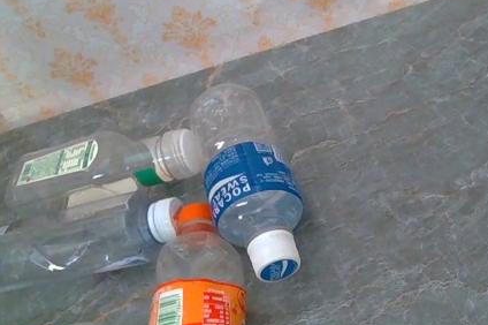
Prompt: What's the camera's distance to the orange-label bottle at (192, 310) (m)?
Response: approx. 0.260 meters

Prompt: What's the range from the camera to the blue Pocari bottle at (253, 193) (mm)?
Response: approx. 287 millimeters

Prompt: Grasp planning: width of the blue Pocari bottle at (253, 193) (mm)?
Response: approx. 59 millimeters

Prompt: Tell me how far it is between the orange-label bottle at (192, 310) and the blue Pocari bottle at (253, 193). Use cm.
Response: approx. 8.0 centimeters

